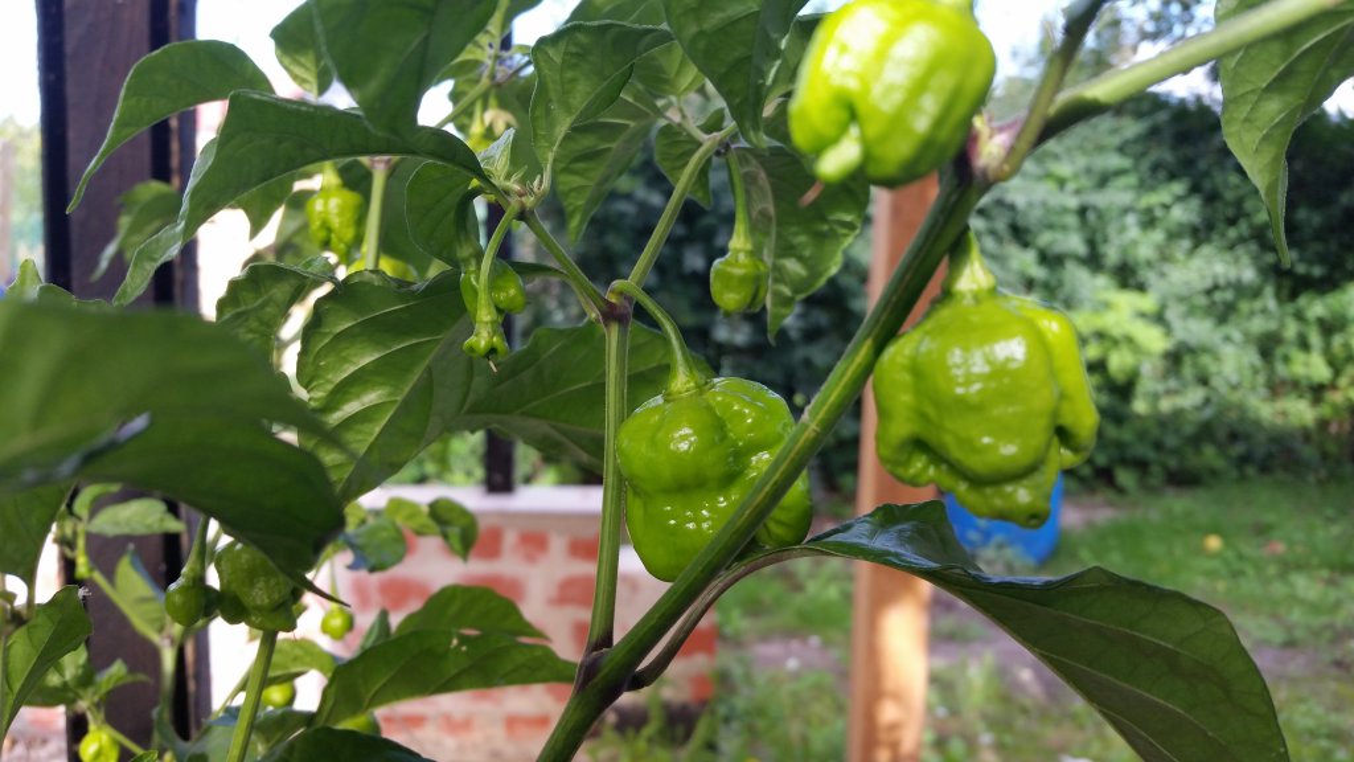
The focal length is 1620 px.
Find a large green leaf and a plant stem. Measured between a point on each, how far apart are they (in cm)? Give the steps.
Large green leaf: at (1095, 640), depth ≈ 34.2 cm
Plant stem: at (611, 495), depth ≈ 37.0 cm
Offset across the image ≈ 10.7 cm
Depth offset = 37.0 - 34.2 = 2.8 cm
Total distance = √(offset across the image² + depth offset²) = √(10.7² + 2.8²) = 11.1 cm
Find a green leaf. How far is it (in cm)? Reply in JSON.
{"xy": [271, 158], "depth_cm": 34.0}
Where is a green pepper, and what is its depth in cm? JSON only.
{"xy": [701, 458], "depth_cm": 35.7}
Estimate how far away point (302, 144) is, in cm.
34.3
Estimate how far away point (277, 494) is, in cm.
29.2
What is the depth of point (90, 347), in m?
0.233
